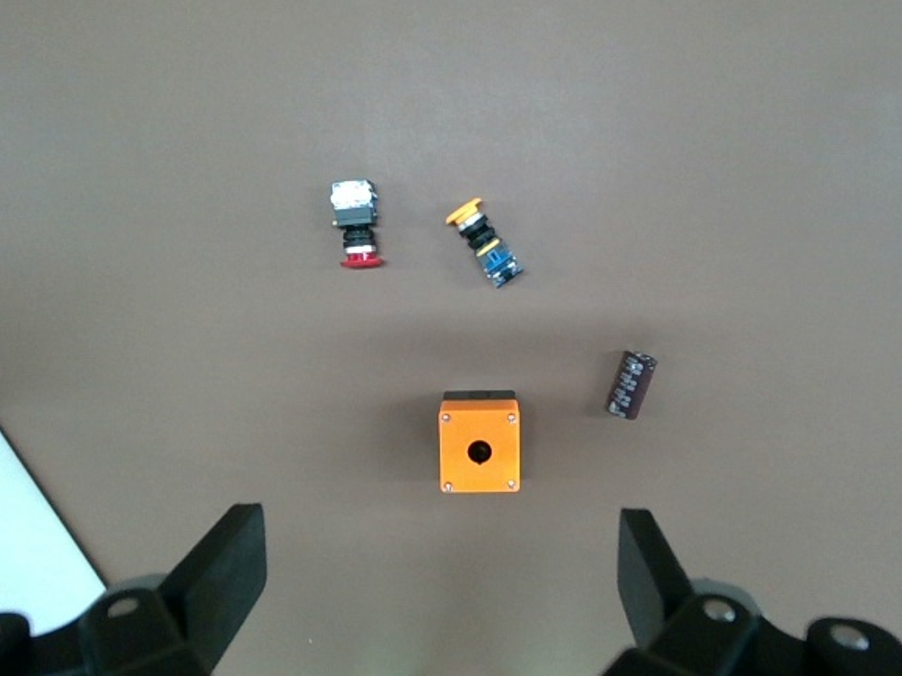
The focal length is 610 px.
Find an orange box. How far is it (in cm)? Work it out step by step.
Location: (478, 419)
Edges: (440, 441), (518, 441)
Apparent size = 518 - 440 = 78 px
Real size ≈ 7.0 cm
Depth = focal length · real size / apparent size = 610 · 7.0 / 78 = 54.7 cm
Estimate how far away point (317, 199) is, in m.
0.572
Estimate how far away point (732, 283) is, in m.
0.588
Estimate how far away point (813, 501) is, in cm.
62.4
